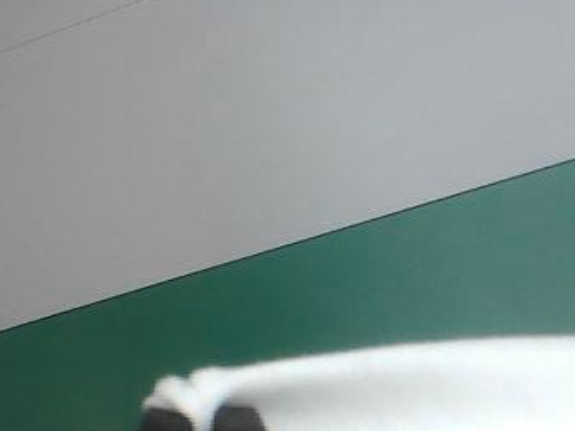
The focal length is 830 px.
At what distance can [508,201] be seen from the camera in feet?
2.067

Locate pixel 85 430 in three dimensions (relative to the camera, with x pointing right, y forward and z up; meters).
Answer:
(-0.148, 0.597, -0.158)

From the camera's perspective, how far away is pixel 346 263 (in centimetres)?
63.0

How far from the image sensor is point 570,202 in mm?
616

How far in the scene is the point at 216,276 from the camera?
2.135 ft

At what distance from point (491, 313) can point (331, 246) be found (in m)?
0.129

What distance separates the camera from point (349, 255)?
0.633 metres

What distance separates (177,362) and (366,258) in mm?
160

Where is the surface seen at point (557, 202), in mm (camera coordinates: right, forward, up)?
(189, 619, 8)

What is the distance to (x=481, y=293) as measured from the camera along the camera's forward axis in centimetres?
58.8

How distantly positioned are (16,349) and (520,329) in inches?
15.14

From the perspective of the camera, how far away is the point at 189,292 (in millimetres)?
648

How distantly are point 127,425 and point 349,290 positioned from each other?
189 mm

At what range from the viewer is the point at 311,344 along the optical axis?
0.594 metres

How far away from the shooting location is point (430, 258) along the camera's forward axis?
61.4 cm

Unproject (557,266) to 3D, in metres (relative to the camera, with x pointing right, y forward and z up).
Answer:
(0.180, 0.587, -0.035)
